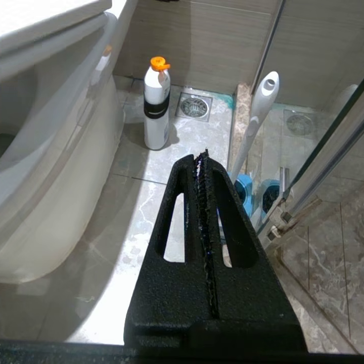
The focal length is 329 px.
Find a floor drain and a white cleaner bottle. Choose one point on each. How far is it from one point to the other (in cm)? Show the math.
Floor drain: pixel (195, 106), depth ≈ 99.2 cm
White cleaner bottle: pixel (157, 103), depth ≈ 75.1 cm
Difference across the image ≈ 12.3 cm
Depth difference = 99.2 - 75.1 = 24.1 cm
Straight-line distance = sqrt(difference across the image^2 + depth difference^2) = sqrt(12.3^2 + 24.1^2) = 27.1 cm
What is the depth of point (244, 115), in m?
0.914
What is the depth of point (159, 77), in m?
0.697
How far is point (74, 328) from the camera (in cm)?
66.9
